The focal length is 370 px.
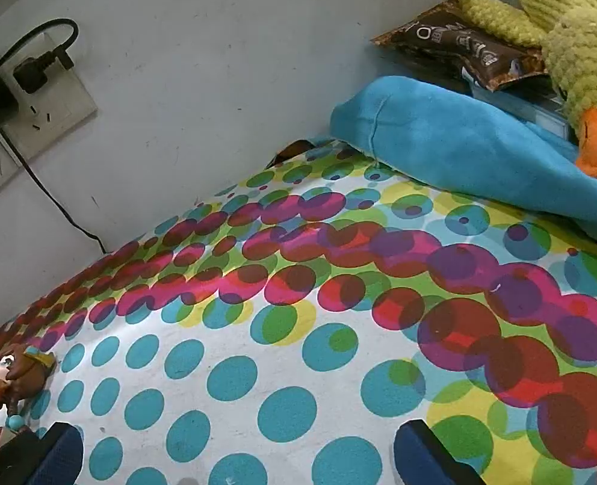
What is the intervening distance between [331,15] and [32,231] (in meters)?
0.326

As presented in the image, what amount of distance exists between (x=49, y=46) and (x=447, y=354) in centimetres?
32.4

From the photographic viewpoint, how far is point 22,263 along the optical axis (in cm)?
29.4

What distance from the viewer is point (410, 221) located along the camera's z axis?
0.198 metres

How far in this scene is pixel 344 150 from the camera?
0.953 feet

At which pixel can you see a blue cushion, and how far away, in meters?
[510, 151], 0.147 meters

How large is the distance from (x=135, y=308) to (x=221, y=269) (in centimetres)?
6.7

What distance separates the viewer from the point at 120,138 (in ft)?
0.893

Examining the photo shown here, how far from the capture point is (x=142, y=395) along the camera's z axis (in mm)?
165

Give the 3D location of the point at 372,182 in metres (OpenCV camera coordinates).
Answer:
(0.049, -0.040, 0.240)

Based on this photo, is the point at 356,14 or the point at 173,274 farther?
the point at 356,14

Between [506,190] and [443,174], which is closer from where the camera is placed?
[506,190]

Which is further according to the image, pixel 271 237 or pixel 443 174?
pixel 271 237

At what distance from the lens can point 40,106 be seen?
230mm

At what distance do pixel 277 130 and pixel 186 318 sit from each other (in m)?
0.183

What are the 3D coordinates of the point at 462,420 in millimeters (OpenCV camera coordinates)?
(59, 57, 108)

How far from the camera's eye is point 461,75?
233 millimetres

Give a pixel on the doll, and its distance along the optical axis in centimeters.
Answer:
(11, 379), 17.5 centimeters

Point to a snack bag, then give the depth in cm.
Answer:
[450, 43], 21.5 cm

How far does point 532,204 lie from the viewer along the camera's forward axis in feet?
0.518

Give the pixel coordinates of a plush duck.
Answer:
(582,30)
